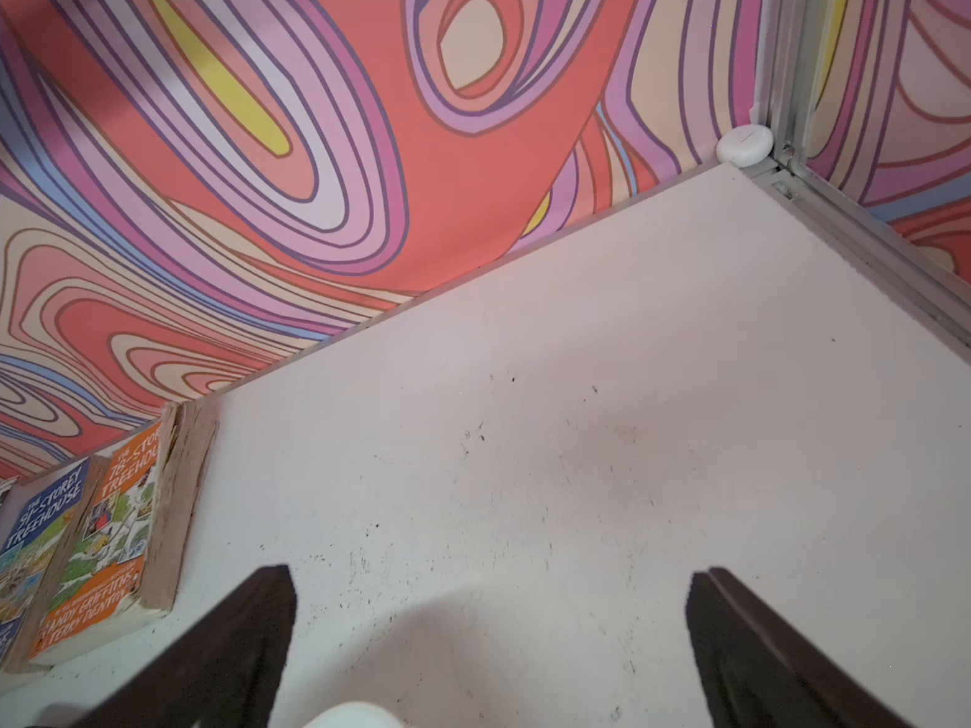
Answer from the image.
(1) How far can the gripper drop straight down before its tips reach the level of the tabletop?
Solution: The drop is 0.181 m.
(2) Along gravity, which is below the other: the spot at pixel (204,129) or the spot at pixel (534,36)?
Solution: The spot at pixel (534,36) is lower.
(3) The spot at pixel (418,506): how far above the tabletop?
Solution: Its height is 0.000 m.
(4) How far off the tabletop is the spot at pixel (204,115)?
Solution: Its height is 0.223 m.
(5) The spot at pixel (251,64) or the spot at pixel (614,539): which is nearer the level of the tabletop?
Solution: The spot at pixel (614,539) is lower.
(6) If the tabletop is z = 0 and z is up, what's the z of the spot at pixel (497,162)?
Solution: It's 0.083 m up.
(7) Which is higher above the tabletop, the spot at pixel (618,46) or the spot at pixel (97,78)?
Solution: The spot at pixel (97,78) is higher.
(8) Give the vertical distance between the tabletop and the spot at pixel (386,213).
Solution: Its height is 0.087 m.
